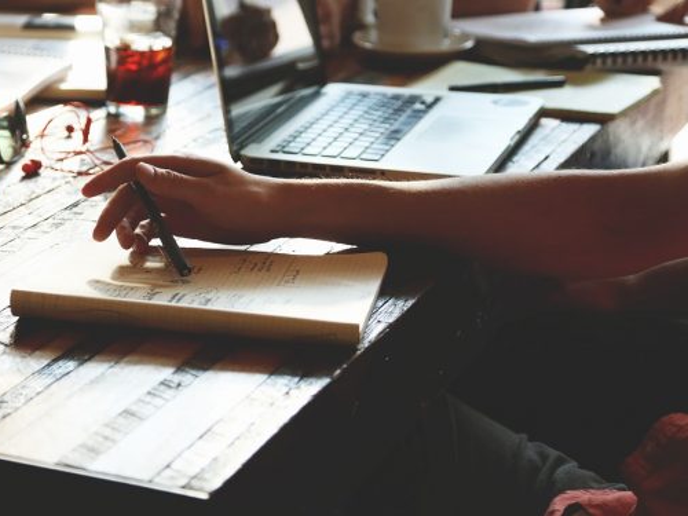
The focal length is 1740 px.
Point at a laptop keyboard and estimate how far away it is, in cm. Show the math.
Location: (358, 125)
Edge pixels: (273, 150), (439, 99)
Span in pixels = sqrt((439 - 273)^2 + (150 - 99)^2) = 174 px
Physical span: about 16.5 cm
Depth = focal length * physical span / span in pixels = 1740 * 16.5 / 174 = 165.0 cm
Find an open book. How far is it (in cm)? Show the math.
Location: (209, 292)
Edge pixels: (14, 286), (374, 297)
Span in pixels = sqrt((374 - 14)^2 + (297 - 286)^2) = 360 px
Physical span: about 25.0 cm
Depth = focal length * physical span / span in pixels = 1740 * 25.0 / 360 = 120.8 cm
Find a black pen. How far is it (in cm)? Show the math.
Location: (157, 220)
Edge pixels: (112, 136), (187, 275)
Span in pixels = sqrt((187 - 112)^2 + (275 - 136)^2) = 158 px
Physical span: about 11.5 cm
Depth = focal length * physical span / span in pixels = 1740 * 11.5 / 158 = 126.6 cm
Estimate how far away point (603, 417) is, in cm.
160.9
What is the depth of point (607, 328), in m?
1.644
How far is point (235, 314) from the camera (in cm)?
116.5
